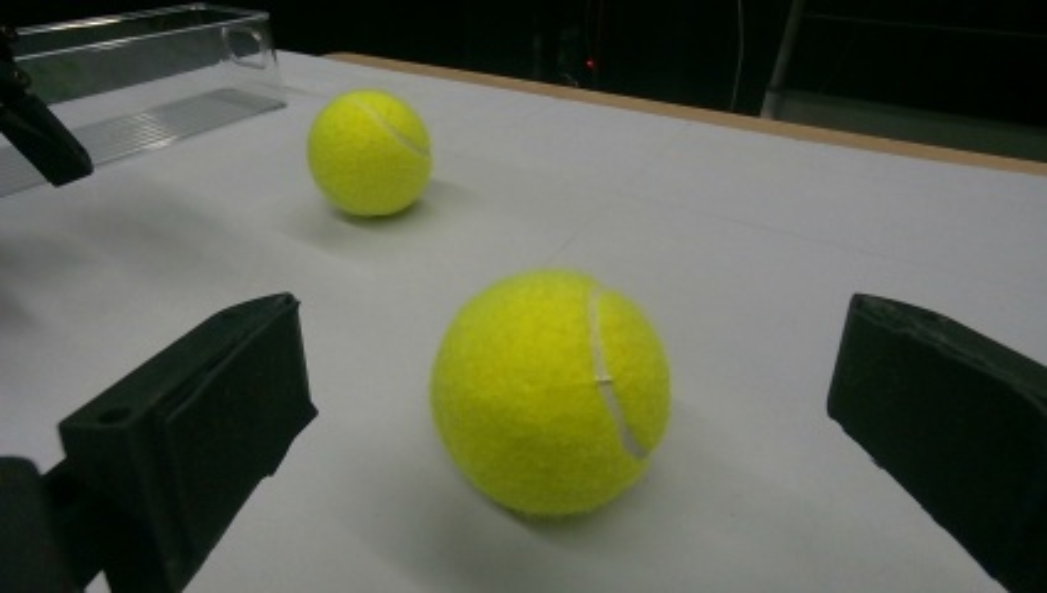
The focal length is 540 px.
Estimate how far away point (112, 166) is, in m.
0.363
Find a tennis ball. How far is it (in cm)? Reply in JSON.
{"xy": [551, 366], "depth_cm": 12.2}
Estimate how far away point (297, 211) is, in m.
0.310
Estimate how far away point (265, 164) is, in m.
0.365
